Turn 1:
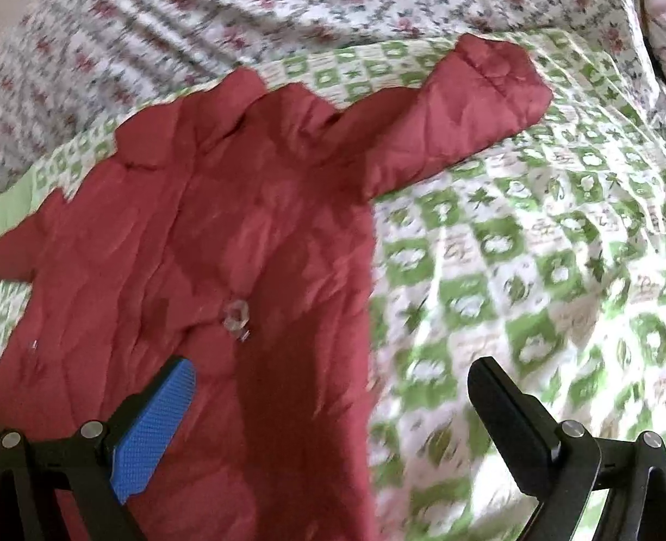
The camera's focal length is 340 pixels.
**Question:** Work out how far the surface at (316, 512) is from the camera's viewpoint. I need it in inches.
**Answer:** 5.2 in

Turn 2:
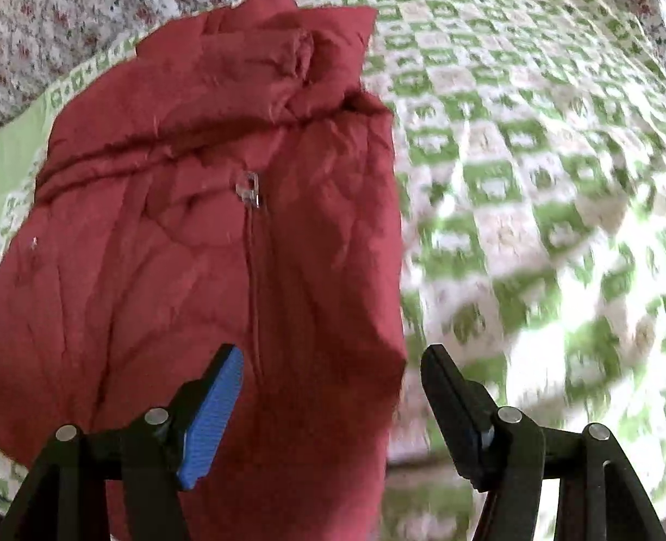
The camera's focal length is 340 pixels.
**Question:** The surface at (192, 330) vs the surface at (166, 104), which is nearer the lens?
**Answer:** The surface at (192, 330)

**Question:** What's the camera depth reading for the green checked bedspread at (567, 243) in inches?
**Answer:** 6.8 in

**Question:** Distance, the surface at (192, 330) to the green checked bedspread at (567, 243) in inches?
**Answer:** 9.1 in

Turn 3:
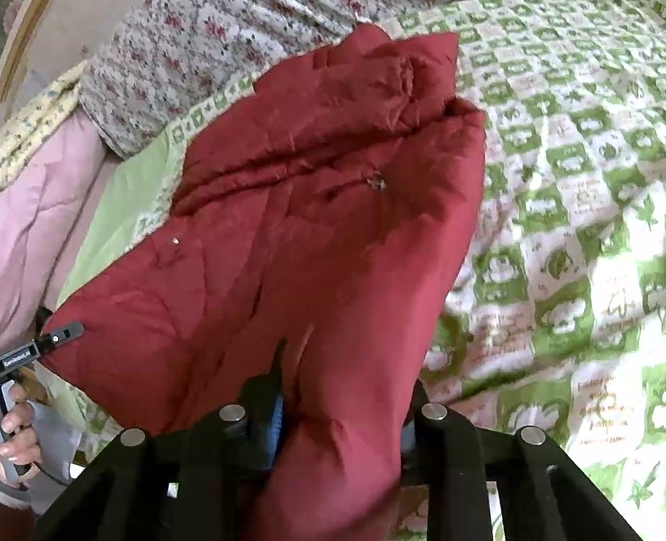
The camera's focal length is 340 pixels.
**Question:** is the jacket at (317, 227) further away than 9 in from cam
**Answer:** Yes

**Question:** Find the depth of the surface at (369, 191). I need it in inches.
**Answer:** 11.4 in

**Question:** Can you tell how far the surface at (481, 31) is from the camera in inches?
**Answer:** 15.4 in

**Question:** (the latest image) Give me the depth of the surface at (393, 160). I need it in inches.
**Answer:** 11.8 in

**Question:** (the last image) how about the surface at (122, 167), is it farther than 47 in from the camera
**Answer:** No

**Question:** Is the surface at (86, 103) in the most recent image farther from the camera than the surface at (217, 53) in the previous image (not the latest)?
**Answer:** Yes

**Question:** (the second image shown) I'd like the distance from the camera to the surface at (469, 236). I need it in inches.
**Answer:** 7.6 in

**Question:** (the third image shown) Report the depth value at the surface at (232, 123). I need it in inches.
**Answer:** 17.2 in

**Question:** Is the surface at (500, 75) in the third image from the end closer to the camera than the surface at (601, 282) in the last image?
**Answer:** No

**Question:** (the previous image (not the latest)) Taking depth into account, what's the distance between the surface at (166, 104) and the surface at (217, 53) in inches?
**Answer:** 2.8 in

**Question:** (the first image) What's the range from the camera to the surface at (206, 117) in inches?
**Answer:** 16.0 in

